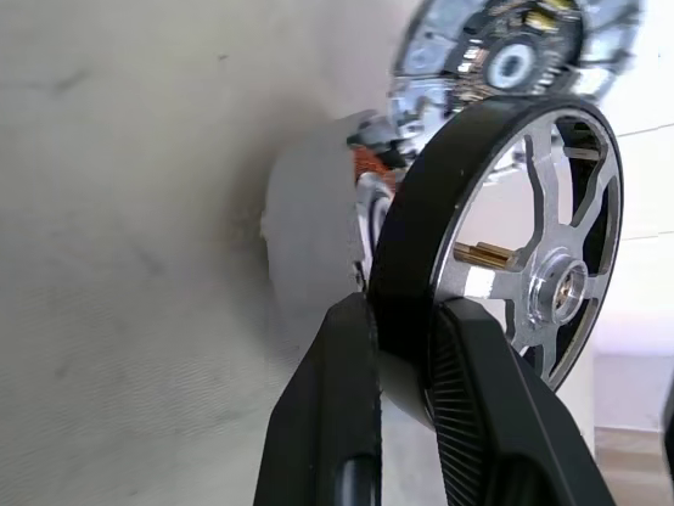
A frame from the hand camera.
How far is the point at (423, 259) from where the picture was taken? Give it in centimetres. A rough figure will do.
It's roughly 8 cm from the lens.
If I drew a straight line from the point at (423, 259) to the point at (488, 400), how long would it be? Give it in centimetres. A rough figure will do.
Looks like 3 cm.
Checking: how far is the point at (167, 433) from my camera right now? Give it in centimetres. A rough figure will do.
The point at (167, 433) sits about 11 cm away.
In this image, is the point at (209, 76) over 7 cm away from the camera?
Yes.
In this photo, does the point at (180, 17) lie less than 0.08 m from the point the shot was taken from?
No.
